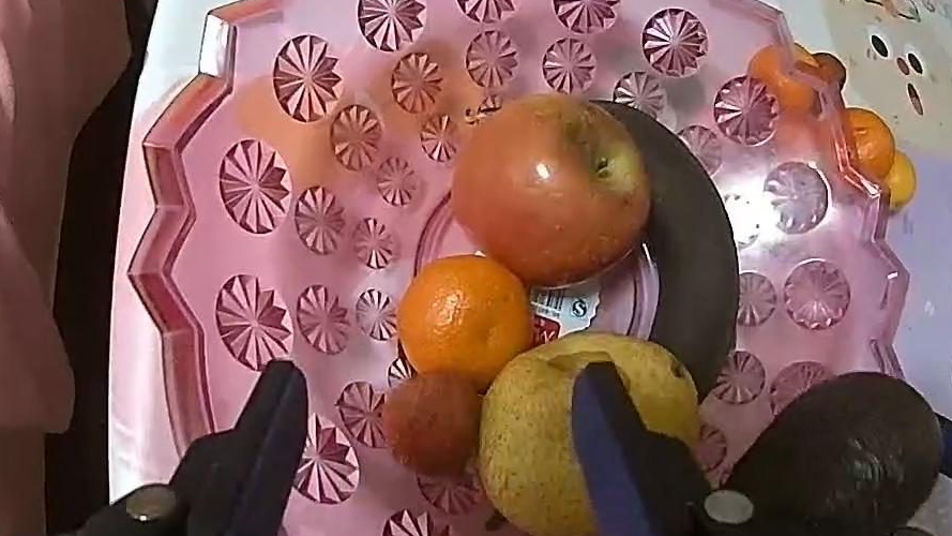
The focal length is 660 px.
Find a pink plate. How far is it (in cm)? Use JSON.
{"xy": [301, 170], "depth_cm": 22.2}
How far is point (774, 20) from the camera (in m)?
0.250
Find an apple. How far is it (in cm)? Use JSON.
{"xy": [550, 180], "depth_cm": 20.9}
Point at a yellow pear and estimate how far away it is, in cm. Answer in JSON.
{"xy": [527, 461], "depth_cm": 16.9}
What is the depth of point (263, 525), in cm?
8.4
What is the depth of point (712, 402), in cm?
24.0
